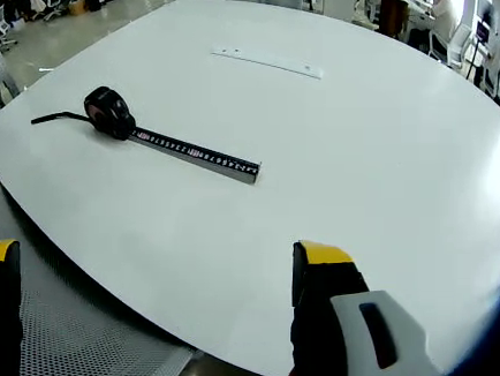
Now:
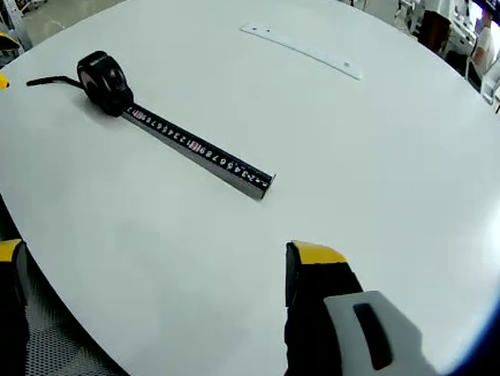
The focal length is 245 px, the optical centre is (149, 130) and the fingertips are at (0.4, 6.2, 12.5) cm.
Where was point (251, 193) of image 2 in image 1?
[245, 180]
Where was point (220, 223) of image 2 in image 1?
[225, 206]
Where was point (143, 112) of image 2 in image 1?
[146, 133]
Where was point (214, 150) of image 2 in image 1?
[210, 153]
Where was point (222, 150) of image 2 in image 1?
[216, 151]
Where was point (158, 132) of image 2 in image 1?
[162, 146]
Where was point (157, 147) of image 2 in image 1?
[163, 158]
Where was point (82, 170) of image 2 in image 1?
[104, 186]
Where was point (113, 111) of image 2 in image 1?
[121, 135]
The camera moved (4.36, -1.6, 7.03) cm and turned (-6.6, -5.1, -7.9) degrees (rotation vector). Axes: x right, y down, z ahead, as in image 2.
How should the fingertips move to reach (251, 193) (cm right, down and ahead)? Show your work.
Match in image 1: (245, 180)
Lens distortion: significant, but it mostly cancels in the depth
Corrected for the turn = (245, 180) rotated by (6.6, 5.1, 7.9) degrees = (263, 167)
Parallax in y = 167 - 193 = -26 px
Pixels from centre = 167 - 130 = 37 px
Depth = (focal length * move down - pixels from centre * move ahead) / parallax = (245 * (-1.6) - 37 * 7.03) / (-26) = (-392 - 260.11) / (-26) = -652.11 / (-26) = 25.1 cm
Right of the camera ~ 11.4 cm
Down from the camera ~ 7.1 cm
Offset = (right, down, depth) - fingertips = (11.4, 7.1, 25.1) - (0.4, 6.2, 12.5) = (11.0, 0.9, 12.6) cm
Would the fingertips close on that exact spot? no
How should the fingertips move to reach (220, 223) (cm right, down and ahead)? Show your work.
Match in image 1: (225, 206)
Lens distortion: small
Corrected for the turn = (225, 206) rotated by (6.6, 5.1, 7.9) degrees = (237, 189)
Parallax in y = 189 - 223 = -34 px
Pixels from centre = 189 - 130 = 59 px
Depth = (focal length * move down - pixels from centre * move ahead) / parallax = (245 * (-1.6) - 59 * 7.03) / (-34) = (-392 - 414.77) / (-34) = -806.77 / (-34) = 23.7 cm
Right of the camera ~ 7.4 cm
Down from the camera ~ 9.7 cm
Offset = (right, down, depth) - fingertips = (7.4, 9.7, 23.7) - (0.4, 6.2, 12.5) = (7.0, 3.5, 11.2) cm
Would the fingertips close on that exact spot? no
